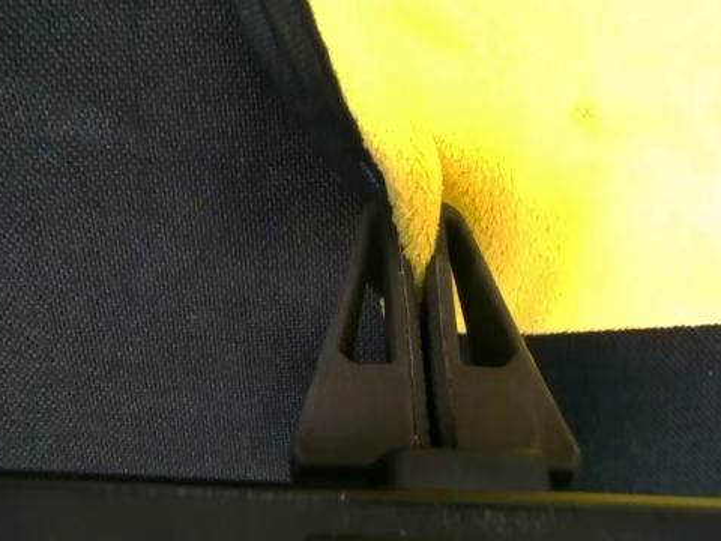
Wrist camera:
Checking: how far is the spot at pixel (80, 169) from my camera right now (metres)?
0.130 metres
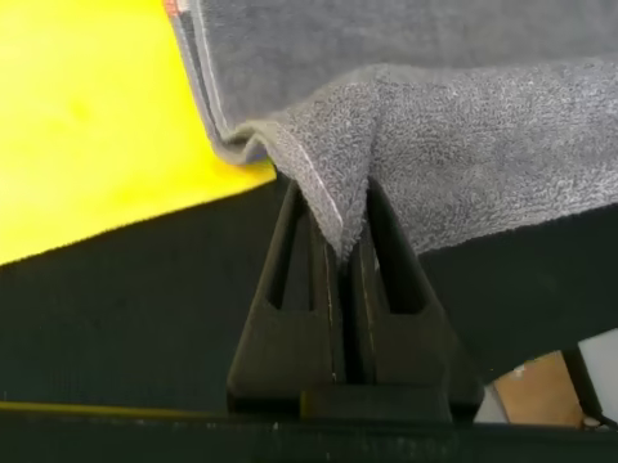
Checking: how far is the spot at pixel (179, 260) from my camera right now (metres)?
0.245 metres
